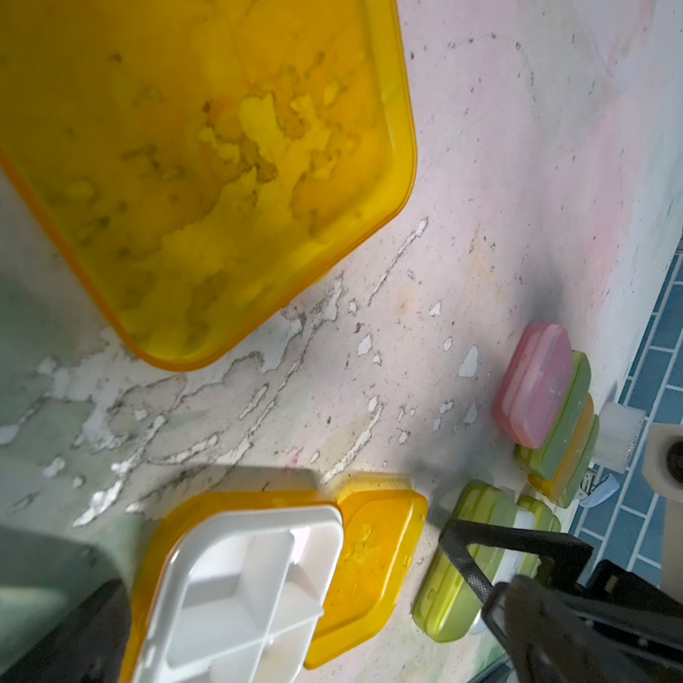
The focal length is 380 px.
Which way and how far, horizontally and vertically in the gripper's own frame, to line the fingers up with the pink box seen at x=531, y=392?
Right 0.137 meters; down 0.035 meters.
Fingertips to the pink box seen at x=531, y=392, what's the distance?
0.203 meters.
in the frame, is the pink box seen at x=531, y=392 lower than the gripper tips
No.
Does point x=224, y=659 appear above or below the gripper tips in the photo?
Below.
